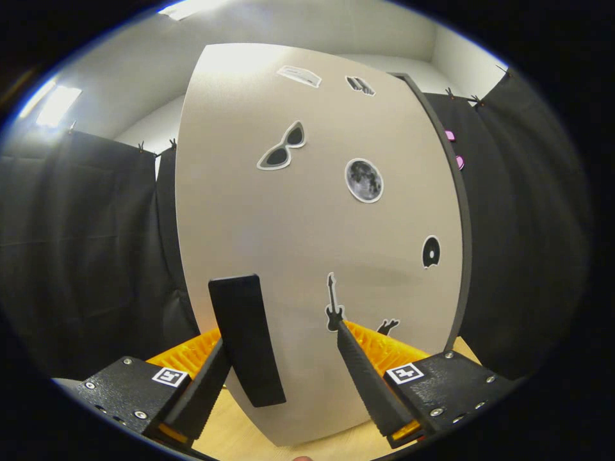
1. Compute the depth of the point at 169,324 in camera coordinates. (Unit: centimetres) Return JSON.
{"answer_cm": 77.1}
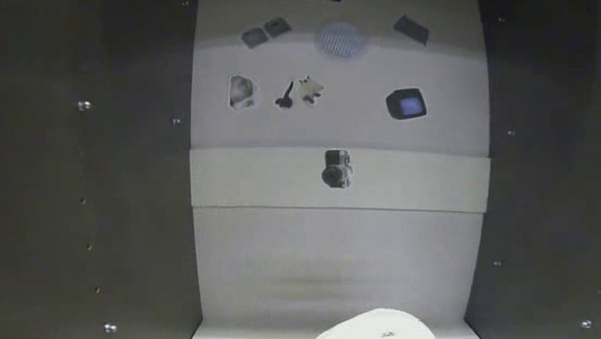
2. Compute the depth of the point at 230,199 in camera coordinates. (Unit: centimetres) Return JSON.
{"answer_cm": 37.8}
